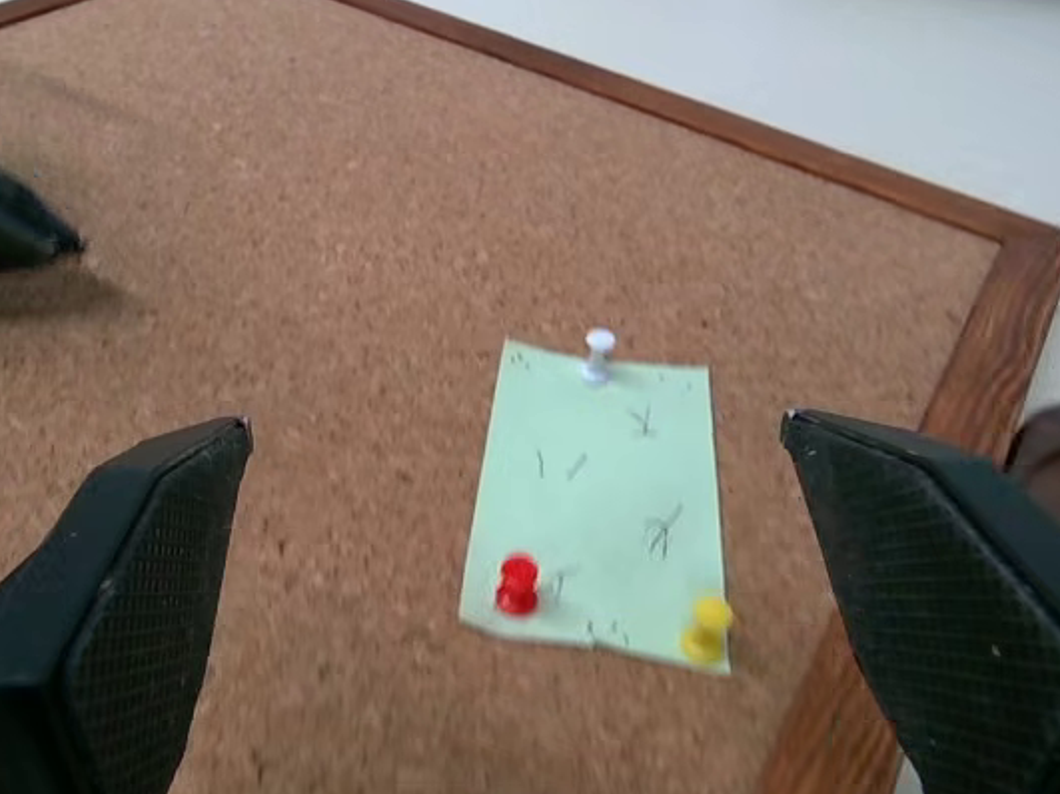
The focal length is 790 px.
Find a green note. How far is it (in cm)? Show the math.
Position in the image: (601, 499)
Endpoints: (481, 472), (720, 512)
Size in pixels = √((720 - 481)² + (512 - 472)²) = 242 px
Actual size ≈ 5.1 cm
Distance = focal length · actual size / size in pixels = 790 · 5.1 / 242 = 16.6 cm
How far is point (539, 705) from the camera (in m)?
0.136
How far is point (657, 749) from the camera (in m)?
0.132
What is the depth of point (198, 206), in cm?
23.5
